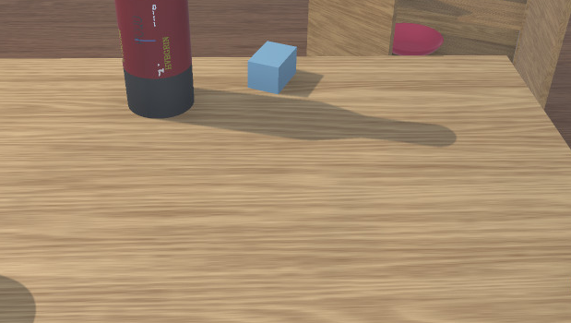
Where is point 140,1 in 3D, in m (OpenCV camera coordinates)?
(-0.114, -0.126, 0.547)

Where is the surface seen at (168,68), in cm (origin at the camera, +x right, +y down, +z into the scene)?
(-9.9, -7.8, 58.5)

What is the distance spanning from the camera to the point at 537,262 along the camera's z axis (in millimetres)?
473

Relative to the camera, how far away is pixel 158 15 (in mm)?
555

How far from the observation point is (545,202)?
52.6cm

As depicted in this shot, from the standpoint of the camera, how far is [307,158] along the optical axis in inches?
22.32

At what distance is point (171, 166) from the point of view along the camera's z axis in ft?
1.817

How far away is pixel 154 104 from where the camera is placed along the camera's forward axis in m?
0.602

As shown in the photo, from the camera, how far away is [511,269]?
467mm

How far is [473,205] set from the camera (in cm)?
52.2

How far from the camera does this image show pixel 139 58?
0.577 meters
